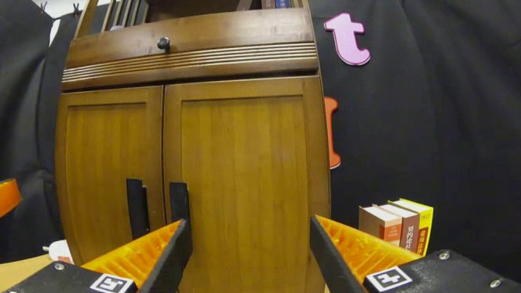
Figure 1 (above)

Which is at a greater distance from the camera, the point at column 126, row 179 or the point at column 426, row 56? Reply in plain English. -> The more distant is the point at column 426, row 56.
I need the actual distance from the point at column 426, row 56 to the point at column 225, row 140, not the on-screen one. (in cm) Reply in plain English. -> ~103.6 centimetres
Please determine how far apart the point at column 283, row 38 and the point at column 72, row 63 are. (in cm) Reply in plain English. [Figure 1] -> Just about 47.6 centimetres.
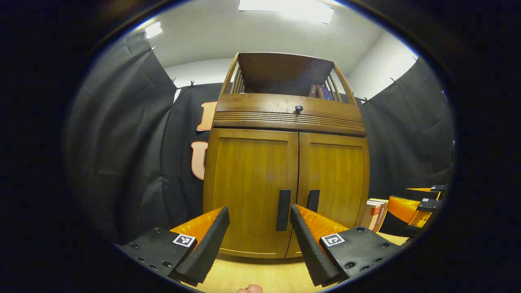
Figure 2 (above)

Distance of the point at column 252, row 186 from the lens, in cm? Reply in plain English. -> 36.0 centimetres or so.
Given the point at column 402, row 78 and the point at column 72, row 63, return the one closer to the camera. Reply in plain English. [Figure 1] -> The point at column 72, row 63 is nearer the lens.
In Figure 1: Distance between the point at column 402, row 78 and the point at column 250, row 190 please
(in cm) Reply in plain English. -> 88.1 centimetres
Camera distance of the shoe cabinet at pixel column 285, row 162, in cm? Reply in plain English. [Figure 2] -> Close to 37.1 centimetres.
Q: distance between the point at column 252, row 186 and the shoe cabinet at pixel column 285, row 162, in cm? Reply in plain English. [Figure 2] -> 12.3 centimetres
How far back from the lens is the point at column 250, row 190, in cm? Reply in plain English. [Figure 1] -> Roughly 40.4 centimetres from the viewpoint.
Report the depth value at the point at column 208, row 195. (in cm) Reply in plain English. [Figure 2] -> Its depth is about 35.0 centimetres.
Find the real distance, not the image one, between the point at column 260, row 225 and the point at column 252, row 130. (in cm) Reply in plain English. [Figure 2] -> Around 32.9 centimetres, point to point.
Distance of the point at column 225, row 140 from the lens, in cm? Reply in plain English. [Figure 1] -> It's roughly 40.8 centimetres from the lens.
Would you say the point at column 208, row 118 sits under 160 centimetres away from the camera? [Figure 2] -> Yes.
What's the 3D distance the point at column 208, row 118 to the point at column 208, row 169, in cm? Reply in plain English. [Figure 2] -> They're about 70.1 centimetres apart.
